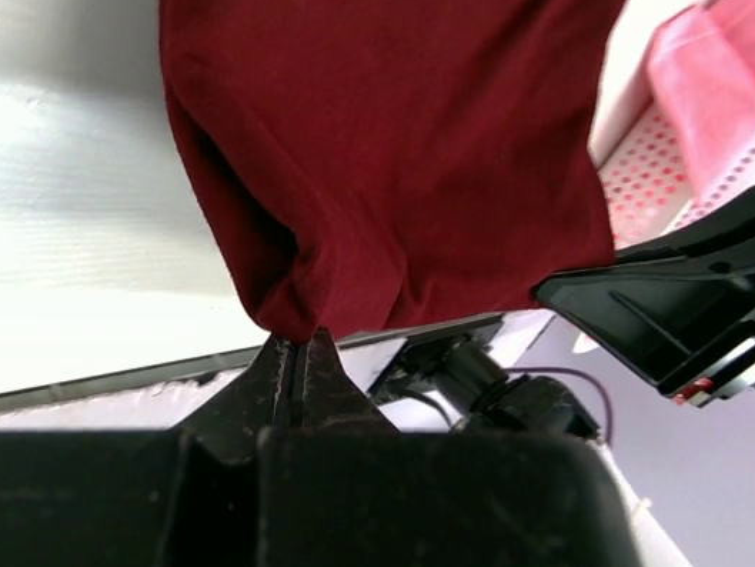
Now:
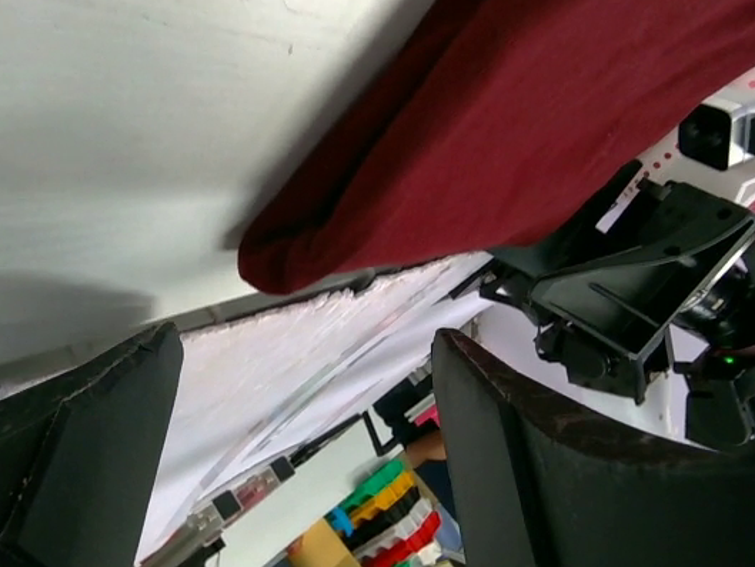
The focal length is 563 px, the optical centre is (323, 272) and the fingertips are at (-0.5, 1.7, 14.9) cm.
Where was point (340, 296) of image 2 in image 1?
[180, 385]
